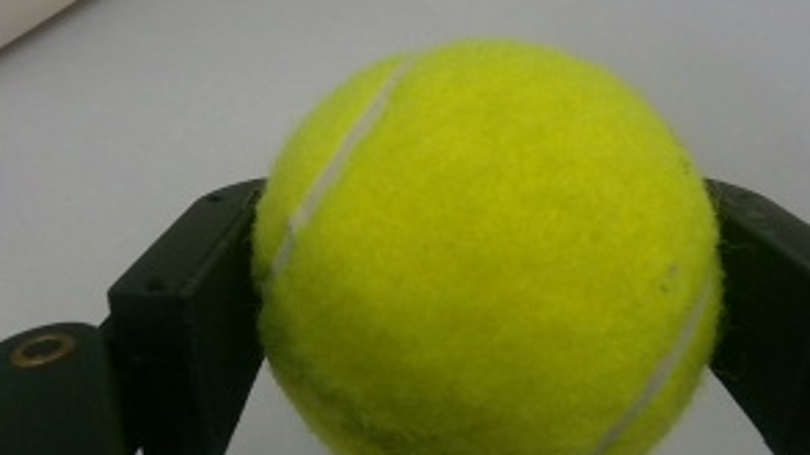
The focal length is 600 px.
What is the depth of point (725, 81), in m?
0.209
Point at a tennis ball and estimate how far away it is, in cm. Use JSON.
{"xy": [486, 266], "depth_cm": 7.1}
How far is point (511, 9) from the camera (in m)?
0.228
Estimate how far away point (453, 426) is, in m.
0.072
